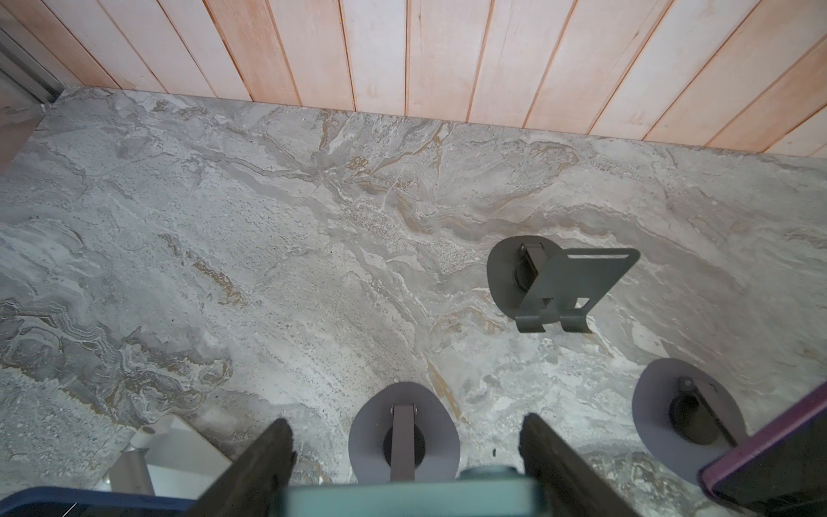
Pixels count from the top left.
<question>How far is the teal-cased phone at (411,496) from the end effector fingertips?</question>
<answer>Roughly 1.0 in.</answer>
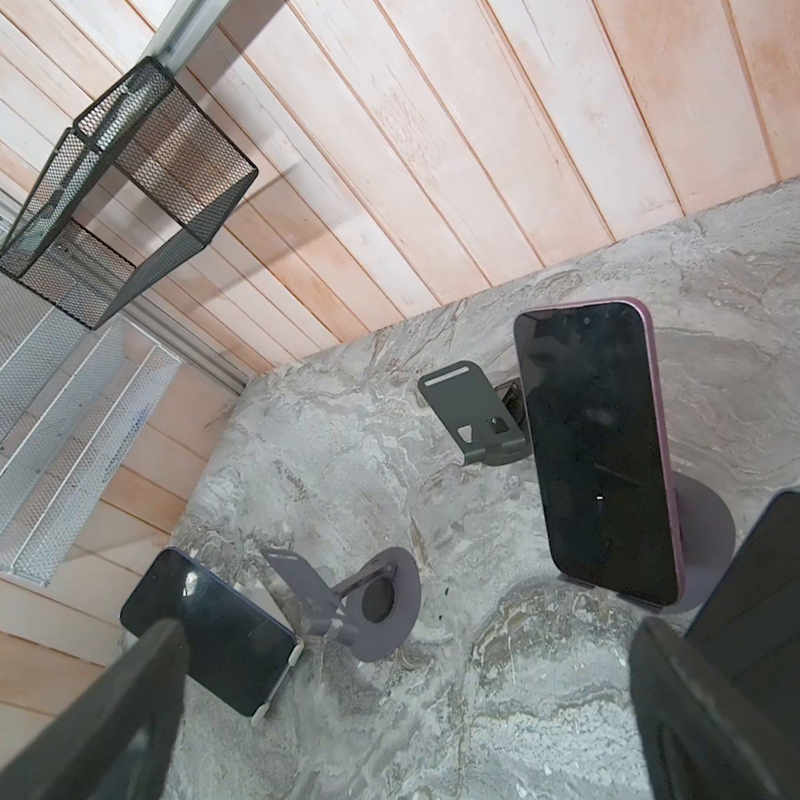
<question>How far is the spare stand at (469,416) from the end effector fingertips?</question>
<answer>Roughly 12.4 in.</answer>
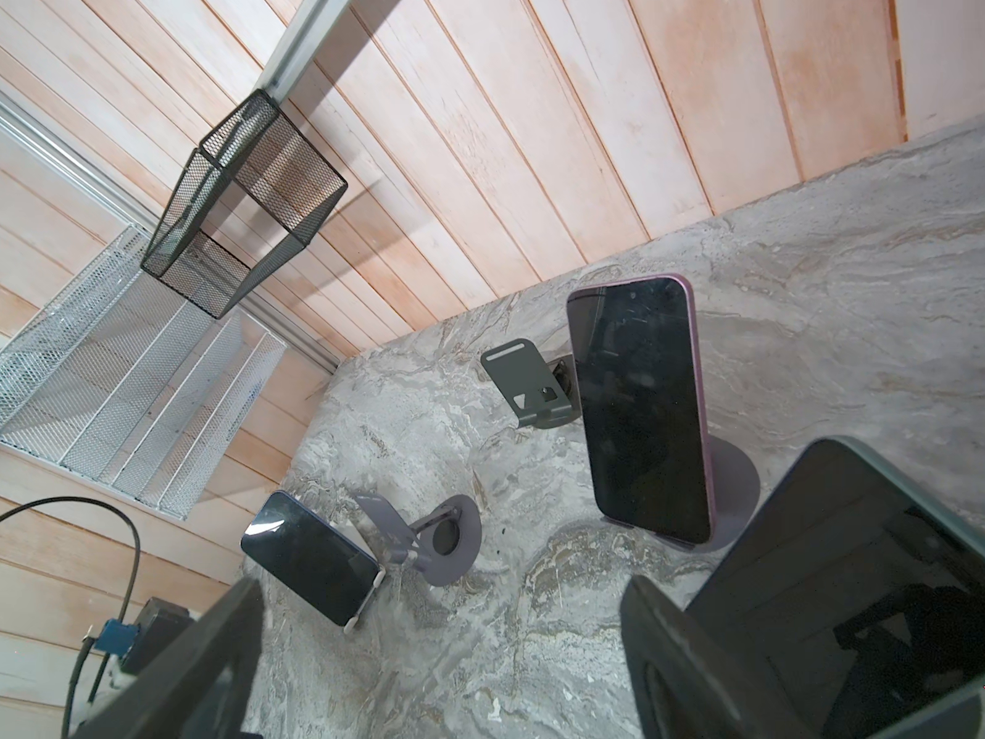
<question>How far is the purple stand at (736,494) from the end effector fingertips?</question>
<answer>Roughly 10.6 in.</answer>
